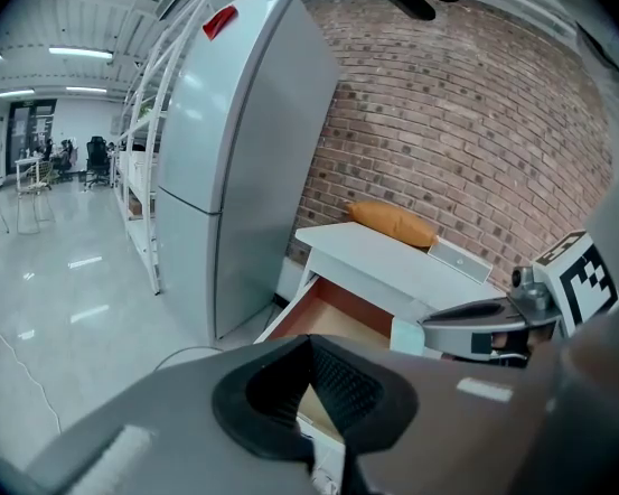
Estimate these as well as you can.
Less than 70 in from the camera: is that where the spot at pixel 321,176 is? Yes
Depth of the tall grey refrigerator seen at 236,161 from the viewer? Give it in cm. 45.2
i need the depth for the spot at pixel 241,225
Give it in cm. 59.2
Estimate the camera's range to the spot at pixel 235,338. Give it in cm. 79.2
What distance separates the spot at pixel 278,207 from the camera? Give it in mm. 755
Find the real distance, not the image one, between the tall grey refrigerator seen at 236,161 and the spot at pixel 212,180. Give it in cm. 9.8
